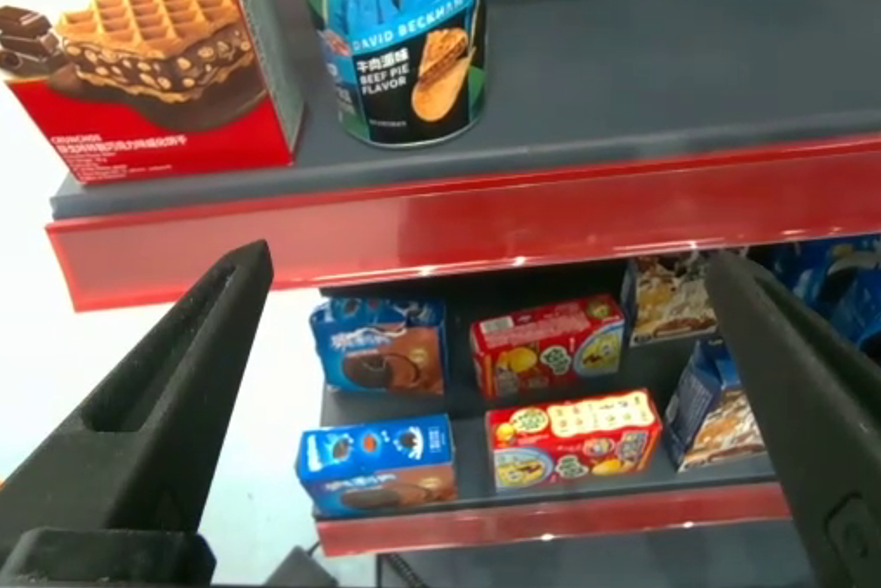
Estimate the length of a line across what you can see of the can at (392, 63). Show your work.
Actual size: about 6.4 cm
Edge pixels: (326, 63), (484, 63)
Apparent size = 484 - 326 = 158 px
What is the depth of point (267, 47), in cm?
22.0
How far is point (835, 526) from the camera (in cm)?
8.5
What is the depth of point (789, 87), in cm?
25.0
